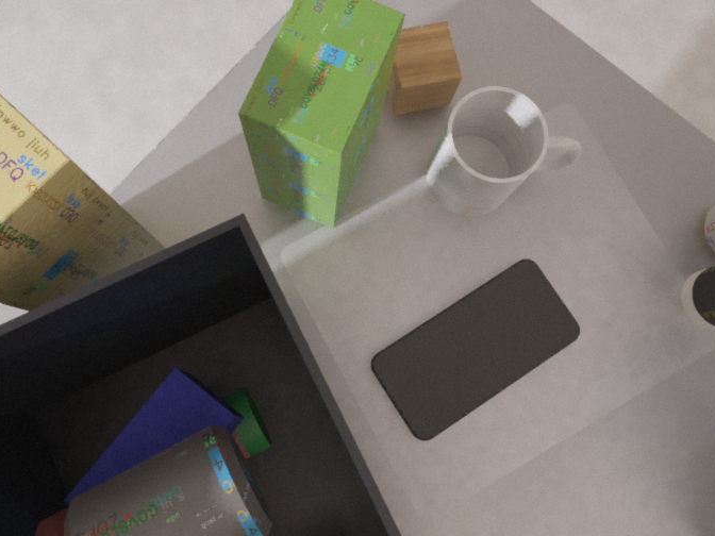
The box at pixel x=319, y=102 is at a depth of thirty-five centimetres.
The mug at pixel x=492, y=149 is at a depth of fifty-two centimetres.
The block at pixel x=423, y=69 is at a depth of forty-eight centimetres.
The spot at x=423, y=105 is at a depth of fifty-two centimetres.
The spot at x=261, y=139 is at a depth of thirty-seven centimetres.
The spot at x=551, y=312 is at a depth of forty-nine centimetres.
